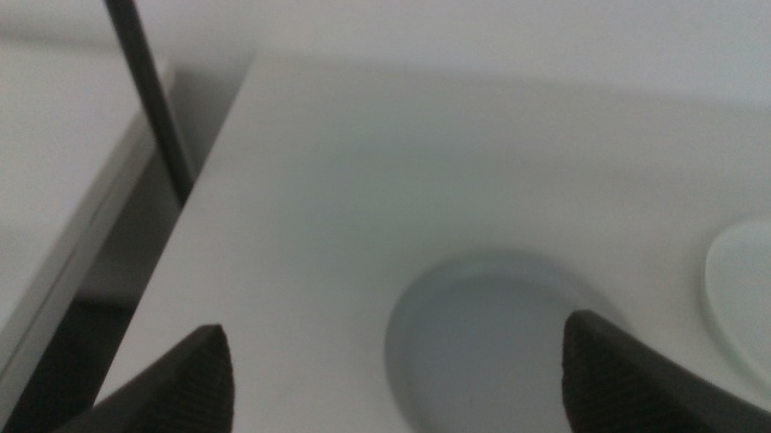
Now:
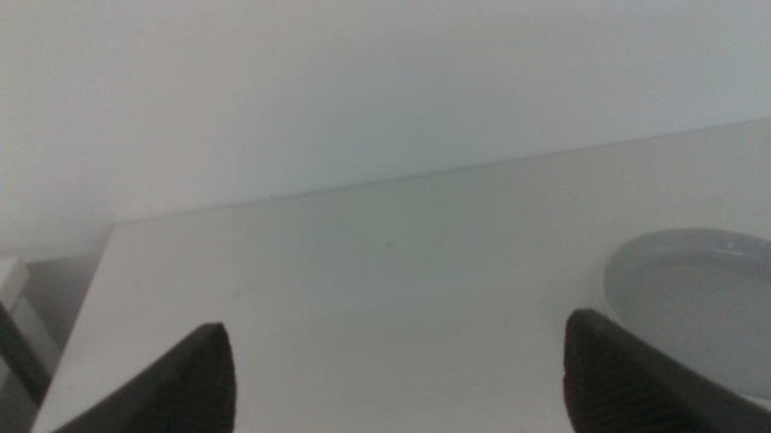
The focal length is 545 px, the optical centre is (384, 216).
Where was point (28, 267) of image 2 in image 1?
[176, 72]
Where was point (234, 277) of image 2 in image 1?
[360, 139]
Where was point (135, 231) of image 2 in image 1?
[276, 63]
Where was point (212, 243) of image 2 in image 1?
[345, 97]
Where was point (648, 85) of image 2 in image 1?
out of view
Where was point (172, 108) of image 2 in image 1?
out of view
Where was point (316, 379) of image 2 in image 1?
[418, 261]
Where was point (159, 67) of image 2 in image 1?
out of view
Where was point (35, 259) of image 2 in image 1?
[181, 62]
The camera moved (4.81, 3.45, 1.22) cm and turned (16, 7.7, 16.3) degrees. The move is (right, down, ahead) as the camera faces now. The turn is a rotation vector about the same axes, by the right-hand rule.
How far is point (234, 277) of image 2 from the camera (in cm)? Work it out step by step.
Same point in image 1: (360, 139)
Lens distortion: small
Corrected for the turn = (360, 139) rotated by (-16, -7.7, -16.3) degrees = (287, 311)
Shift in x = 287 − 234 = 53 px
Pixels from centre = 287 − 384 = -97 px
Depth = (focal length × move right − pixels from centre × move ahead) / shift = (545 × 4.81 − (-97) × 1.22) / 53 = (2621.45 − (-118.34)) / 53 = 2739.79 / 53 = 51.7 cm
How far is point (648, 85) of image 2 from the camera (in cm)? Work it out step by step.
Same point in image 1: out of view, so can't triangulate
Depth by eye ≈ 63.6 cm
